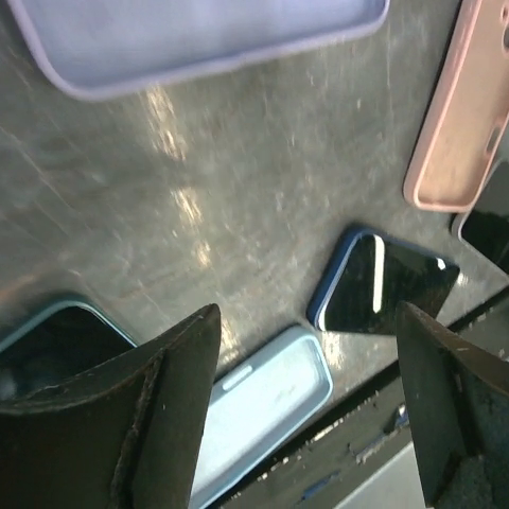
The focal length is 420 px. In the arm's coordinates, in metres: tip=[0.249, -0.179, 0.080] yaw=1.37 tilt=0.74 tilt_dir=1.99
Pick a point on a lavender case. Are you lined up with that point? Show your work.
Lavender case: pixel (200, 36)
Spot straight below the gripper: (217, 239)
Offset right in the picture: about 0.001 m
Offset up in the picture: about 0.088 m
Picture right, in the arm's axes = (cos(yaw), sin(yaw)) = (cos(1.37), sin(1.37)) = (0.199, 0.980)
Picture up, in the arm's axes = (-sin(yaw), cos(yaw)) = (-0.980, 0.199)
Move = offset right * picture right + offset up * picture up = 0.001 * (0.199, 0.980) + 0.088 * (-0.980, 0.199) = (-0.086, 0.018) m
Target = tip + move = (0.249, -0.179) + (-0.086, 0.018) = (0.163, -0.161) m
Distance to move = sqrt((-0.086)^2 + 0.018^2) = 0.088 m
Lined up (within 0.02 m)? 0.088 >= 0.02, so no
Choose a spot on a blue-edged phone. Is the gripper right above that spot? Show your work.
Blue-edged phone: pixel (380, 280)
Spot straight below the gripper: (217, 239)
Offset right in the picture: about 0.108 m
Offset up in the picture: about -0.058 m
Picture right, in the arm's axes = (cos(yaw), sin(yaw)) = (cos(1.37), sin(1.37)) = (0.199, 0.980)
Picture up, in the arm's axes = (-sin(yaw), cos(yaw)) = (-0.980, 0.199)
Move = offset right * picture right + offset up * picture up = 0.108 * (0.199, 0.980) + (-0.058) * (-0.980, 0.199) = (0.078, 0.094) m
Target = tip + move = (0.249, -0.179) + (0.078, 0.094) = (0.327, -0.085) m
Distance to move = sqrt(0.078^2 + 0.094^2) = 0.122 m
Lined up (within 0.02 m)? 0.122 >= 0.02, so no
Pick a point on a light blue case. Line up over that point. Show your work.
Light blue case: pixel (264, 407)
Spot straight below the gripper: (217, 239)
Offset right in the picture: about 0.019 m
Offset up in the picture: about -0.127 m
Picture right, in the arm's axes = (cos(yaw), sin(yaw)) = (cos(1.37), sin(1.37)) = (0.199, 0.980)
Picture up, in the arm's axes = (-sin(yaw), cos(yaw)) = (-0.980, 0.199)
Move = offset right * picture right + offset up * picture up = 0.019 * (0.199, 0.980) + (-0.127) * (-0.980, 0.199) = (0.128, -0.007) m
Target = tip + move = (0.249, -0.179) + (0.128, -0.007) = (0.377, -0.186) m
Distance to move = sqrt(0.128^2 + (-0.007)^2) = 0.128 m
Lined up to begin with (within 0.02 m)? 0.128 >= 0.02, so no
